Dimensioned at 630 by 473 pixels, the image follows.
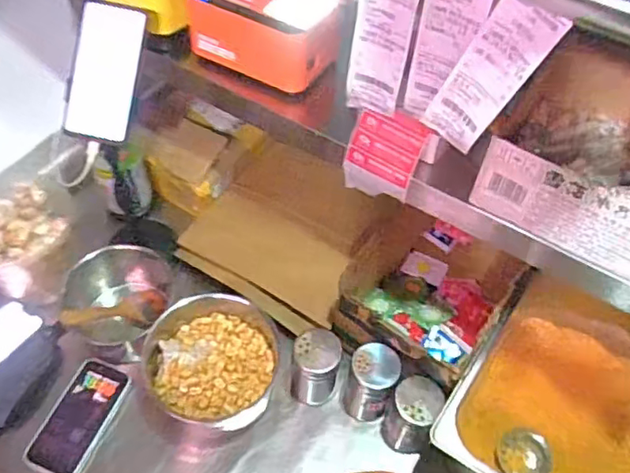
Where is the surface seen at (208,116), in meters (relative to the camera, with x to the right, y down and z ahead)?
(-0.178, -0.199, 0.977)

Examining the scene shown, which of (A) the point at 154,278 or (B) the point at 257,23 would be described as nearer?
(B) the point at 257,23

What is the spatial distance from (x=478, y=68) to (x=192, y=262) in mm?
577

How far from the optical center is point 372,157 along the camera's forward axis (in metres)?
0.683

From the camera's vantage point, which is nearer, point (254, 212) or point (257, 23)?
point (257, 23)

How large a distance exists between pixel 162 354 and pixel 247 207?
29.0 cm

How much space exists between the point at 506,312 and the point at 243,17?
491mm

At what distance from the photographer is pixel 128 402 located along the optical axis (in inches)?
31.77

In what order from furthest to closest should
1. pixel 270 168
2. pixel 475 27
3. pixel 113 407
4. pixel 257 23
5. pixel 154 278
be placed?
pixel 270 168 > pixel 154 278 > pixel 113 407 > pixel 257 23 > pixel 475 27

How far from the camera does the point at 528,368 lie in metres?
0.854

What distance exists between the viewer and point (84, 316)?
0.822 meters

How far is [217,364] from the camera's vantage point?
2.584ft

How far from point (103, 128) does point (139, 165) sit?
22.7 cm

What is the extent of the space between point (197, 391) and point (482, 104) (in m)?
0.498

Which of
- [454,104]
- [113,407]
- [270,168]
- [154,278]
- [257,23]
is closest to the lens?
[454,104]

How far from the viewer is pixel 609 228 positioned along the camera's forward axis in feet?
1.829

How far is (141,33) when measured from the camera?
0.700 metres

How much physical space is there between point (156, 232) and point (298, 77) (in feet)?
1.193

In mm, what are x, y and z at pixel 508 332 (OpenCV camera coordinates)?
(289, 143, 876)

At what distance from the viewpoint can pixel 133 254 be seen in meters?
0.859

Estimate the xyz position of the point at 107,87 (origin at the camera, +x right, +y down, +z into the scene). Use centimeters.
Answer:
(-25.1, -18.0, 71.1)

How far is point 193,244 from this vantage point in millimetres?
929

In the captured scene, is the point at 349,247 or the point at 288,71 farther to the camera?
the point at 349,247
